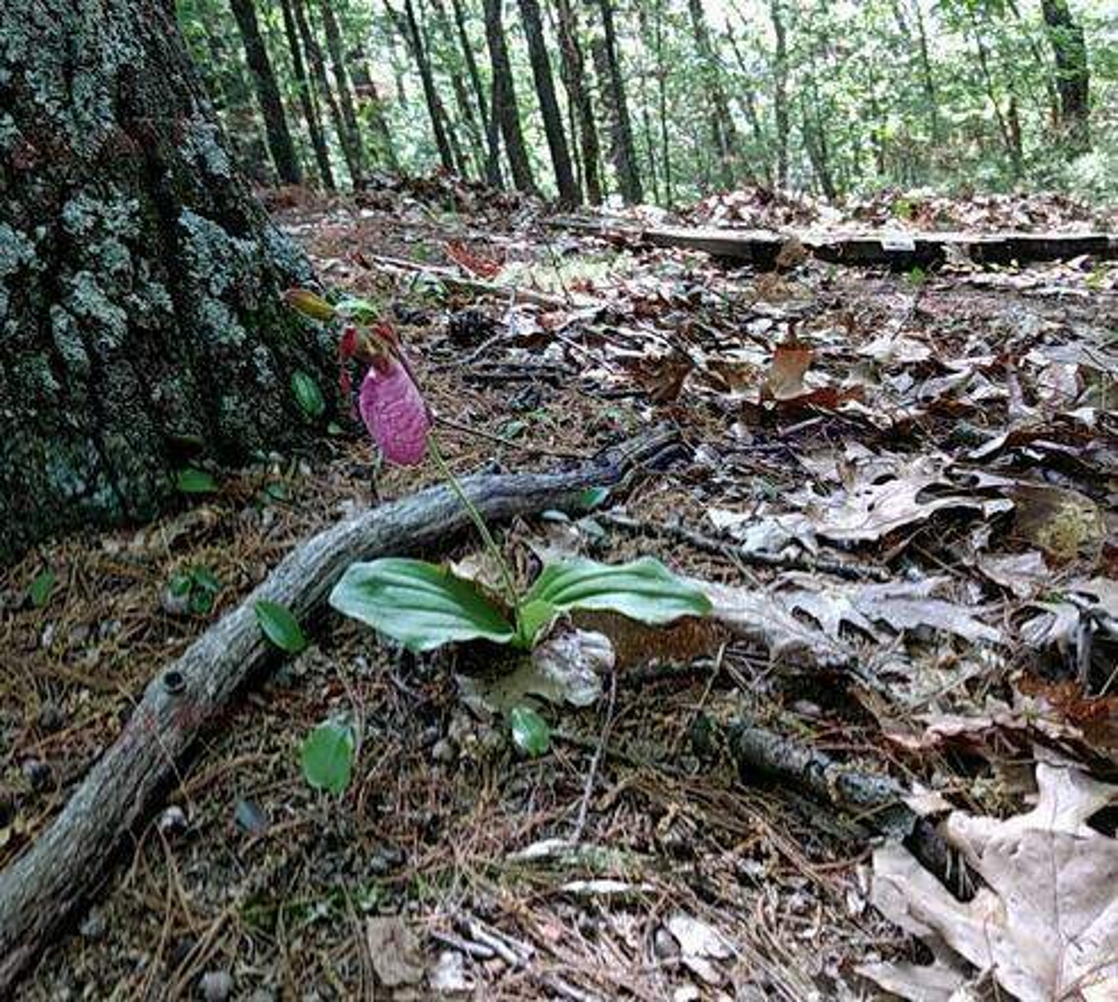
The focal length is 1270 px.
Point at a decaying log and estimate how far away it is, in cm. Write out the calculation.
Location: (843, 793)
Endpoints: (727, 727), (971, 877)
Size in pixels = √((971 − 727)² + (877 − 727)²) = 286 px
Physical size ≈ 14.8 cm
Depth = focal length × physical size / size in pixels = 1270 × 14.8 / 286 = 65.7 cm
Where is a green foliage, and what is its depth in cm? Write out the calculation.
Location: (477, 618)
Endpoints: (331, 604), (704, 595)
Size in pixels = √((704 − 331)² + (604 − 595)²) = 373 px
Physical size ≈ 20.7 cm
Depth = focal length × physical size / size in pixels = 1270 × 20.7 / 373 = 70.5 cm
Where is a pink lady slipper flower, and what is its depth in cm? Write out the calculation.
Location: (379, 383)
Endpoints: (308, 290), (424, 456)
Size in pixels = √((424 − 308)² + (456 − 290)²) = 203 px
Physical size ≈ 11.1 cm
Depth = focal length × physical size / size in pixels = 1270 × 11.1 / 203 = 69.4 cm
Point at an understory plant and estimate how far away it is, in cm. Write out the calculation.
Location: (433, 586)
Endpoints: (288, 294), (552, 622)
Size in pixels = √((552 − 288)² + (622 − 294)²) = 421 px
Physical size ≈ 23.2 cm
Depth = focal length × physical size / size in pixels = 1270 × 23.2 / 421 = 70.0 cm
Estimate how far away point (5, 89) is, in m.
0.80
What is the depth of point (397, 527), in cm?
82.0
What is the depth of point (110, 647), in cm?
76.3
